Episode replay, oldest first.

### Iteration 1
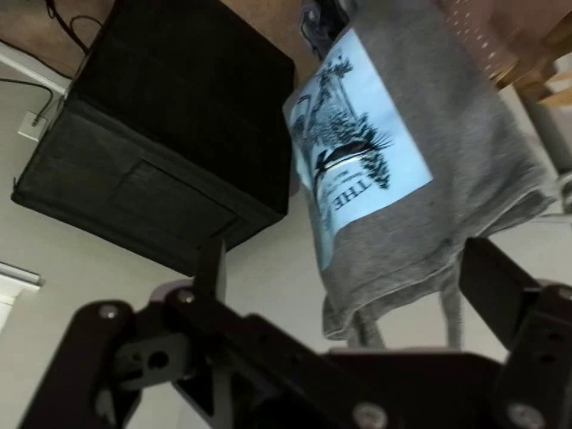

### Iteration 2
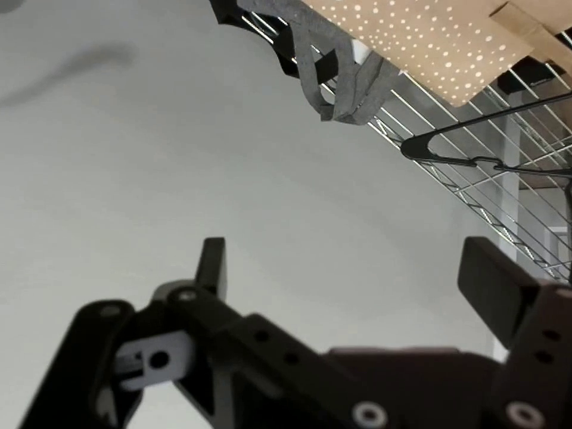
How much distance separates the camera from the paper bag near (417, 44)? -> ~0.480 meters
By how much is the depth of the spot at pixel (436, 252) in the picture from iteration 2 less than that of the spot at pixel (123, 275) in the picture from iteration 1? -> 0.502 meters
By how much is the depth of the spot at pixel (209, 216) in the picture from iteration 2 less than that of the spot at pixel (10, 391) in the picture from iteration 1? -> 0.382 meters
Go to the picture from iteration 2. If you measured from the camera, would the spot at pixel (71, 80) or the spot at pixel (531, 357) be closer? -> the spot at pixel (531, 357)
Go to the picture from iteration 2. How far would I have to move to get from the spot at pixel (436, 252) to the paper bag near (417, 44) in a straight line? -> ~0.600 meters
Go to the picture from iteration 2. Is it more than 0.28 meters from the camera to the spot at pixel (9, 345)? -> yes
